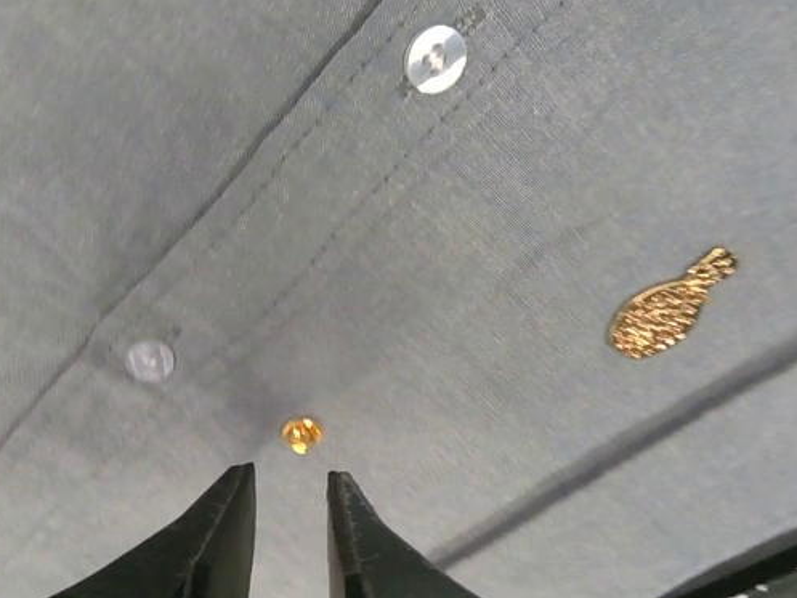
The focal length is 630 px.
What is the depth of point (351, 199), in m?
0.129
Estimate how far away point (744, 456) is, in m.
0.195
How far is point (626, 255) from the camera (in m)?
0.144
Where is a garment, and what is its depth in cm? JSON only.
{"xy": [60, 177], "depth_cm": 12.1}
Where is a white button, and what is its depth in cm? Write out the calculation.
Pixel: (436, 53)
Edges: (406, 60), (465, 60)
Apparent span = 465 - 406 = 59 px
True span ≈ 1.1 cm
Depth = focal length × true span / apparent span = 630 × 1.1 / 59 = 11.7 cm
